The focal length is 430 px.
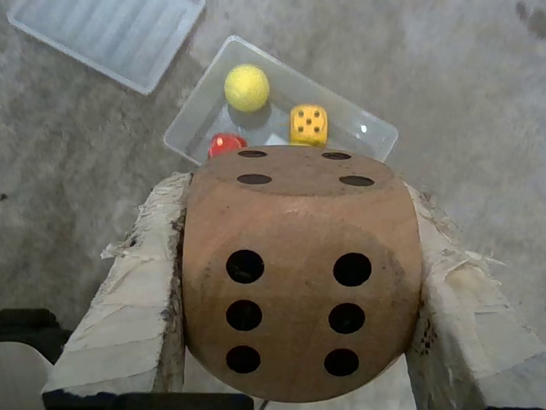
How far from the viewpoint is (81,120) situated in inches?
25.24

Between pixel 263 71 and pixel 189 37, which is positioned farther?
pixel 189 37

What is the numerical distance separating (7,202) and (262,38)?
0.461 m

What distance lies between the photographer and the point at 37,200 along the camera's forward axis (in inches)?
24.55

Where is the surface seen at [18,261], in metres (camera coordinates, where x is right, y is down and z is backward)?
(-0.379, 0.083, -0.611)

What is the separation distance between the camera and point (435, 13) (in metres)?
0.668

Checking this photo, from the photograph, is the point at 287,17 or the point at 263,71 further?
the point at 287,17

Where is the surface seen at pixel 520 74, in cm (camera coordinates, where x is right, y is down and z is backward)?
(36.7, -19.4, -65.5)

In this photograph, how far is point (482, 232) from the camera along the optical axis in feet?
2.033

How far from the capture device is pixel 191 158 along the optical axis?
62.6 cm

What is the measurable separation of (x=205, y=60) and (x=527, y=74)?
483 millimetres

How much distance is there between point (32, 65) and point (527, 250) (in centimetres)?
79.1

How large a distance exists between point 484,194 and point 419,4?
0.306m

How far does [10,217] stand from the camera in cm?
62.0

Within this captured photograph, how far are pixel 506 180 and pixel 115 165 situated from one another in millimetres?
574

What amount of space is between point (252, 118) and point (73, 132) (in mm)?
275

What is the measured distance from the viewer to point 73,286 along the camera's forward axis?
60.6 centimetres

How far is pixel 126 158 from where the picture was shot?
2.077ft

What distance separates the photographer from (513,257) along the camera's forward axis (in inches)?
24.26

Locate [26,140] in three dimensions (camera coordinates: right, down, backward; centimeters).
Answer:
(-38.0, -9.9, -63.6)
